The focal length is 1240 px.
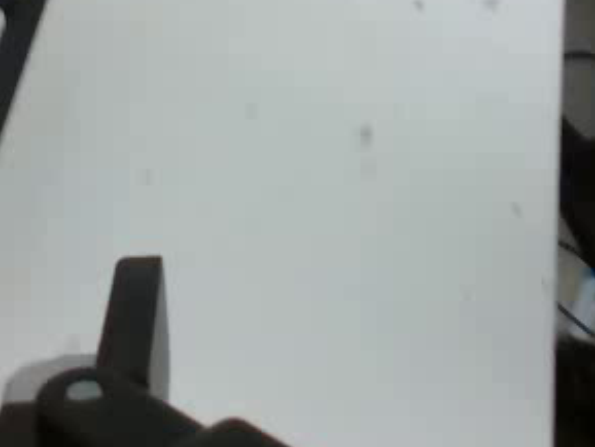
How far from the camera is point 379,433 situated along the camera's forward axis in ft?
1.817

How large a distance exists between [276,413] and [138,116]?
0.509ft

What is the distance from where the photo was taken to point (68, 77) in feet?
1.924

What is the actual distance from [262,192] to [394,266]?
0.072 metres

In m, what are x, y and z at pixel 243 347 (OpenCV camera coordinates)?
(-0.024, 0.054, 0.551)

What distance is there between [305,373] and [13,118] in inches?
6.96

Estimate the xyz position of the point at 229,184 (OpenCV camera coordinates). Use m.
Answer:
(-0.032, -0.018, 0.587)

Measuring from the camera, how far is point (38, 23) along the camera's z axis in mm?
537

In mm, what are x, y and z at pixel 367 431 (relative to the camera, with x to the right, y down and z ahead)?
(30, 90, 552)

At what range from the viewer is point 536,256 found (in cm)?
62.8

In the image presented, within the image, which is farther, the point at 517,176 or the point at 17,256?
the point at 517,176

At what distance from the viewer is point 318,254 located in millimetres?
586

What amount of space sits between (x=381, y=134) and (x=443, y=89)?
0.052m

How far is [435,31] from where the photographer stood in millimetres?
677

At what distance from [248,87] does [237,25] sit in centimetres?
3.8

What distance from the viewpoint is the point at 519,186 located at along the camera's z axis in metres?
0.645

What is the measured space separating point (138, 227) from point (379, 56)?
174 millimetres

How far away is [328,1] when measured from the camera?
663 millimetres

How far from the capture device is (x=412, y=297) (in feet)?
1.941
